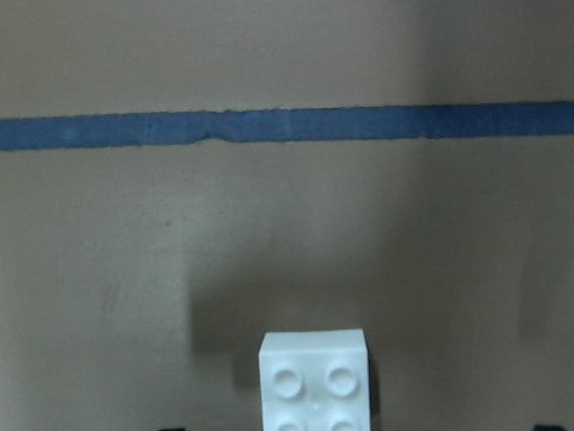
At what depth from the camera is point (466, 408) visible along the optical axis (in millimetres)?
173

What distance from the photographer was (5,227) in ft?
0.593

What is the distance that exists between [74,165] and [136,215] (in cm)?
2.4

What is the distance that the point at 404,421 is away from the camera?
0.175 m

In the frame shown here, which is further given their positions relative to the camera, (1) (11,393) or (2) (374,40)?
(1) (11,393)

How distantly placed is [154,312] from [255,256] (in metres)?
0.037

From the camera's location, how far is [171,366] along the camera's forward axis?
0.593ft

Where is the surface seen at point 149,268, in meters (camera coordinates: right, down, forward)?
(-0.043, 0.017, 0.178)

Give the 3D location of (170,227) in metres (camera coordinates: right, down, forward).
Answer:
(-0.036, 0.004, 0.176)

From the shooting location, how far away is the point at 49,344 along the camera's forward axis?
0.602ft

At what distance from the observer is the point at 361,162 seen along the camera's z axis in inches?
6.66

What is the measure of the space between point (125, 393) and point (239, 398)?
0.121 ft

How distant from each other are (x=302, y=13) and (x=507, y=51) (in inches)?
2.40

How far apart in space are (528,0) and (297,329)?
4.71 inches

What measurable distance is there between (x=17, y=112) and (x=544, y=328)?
6.86 inches

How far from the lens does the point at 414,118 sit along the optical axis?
165mm

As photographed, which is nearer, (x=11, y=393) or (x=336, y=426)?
(x=336, y=426)

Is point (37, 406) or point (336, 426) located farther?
point (37, 406)

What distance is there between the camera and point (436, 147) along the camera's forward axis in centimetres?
16.7

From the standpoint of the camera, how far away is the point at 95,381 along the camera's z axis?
183 millimetres

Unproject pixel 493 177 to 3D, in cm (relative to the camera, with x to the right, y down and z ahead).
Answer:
(6.2, -1.1, 16.6)
